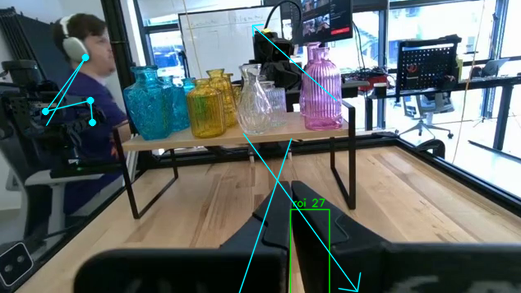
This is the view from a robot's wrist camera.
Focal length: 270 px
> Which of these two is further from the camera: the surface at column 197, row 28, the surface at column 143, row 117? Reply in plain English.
It's the surface at column 197, row 28.
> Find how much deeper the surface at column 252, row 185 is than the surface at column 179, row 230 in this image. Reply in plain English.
Estimated 14.6 cm.
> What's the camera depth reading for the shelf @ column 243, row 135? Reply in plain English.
I'd estimate 45.0 cm.
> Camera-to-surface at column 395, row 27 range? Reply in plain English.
340.4 cm or so.
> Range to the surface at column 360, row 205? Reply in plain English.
47.6 cm from the camera.
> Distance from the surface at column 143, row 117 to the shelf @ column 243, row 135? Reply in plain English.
~17.5 cm
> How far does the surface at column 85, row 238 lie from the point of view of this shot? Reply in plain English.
Roughly 45.8 cm from the viewpoint.
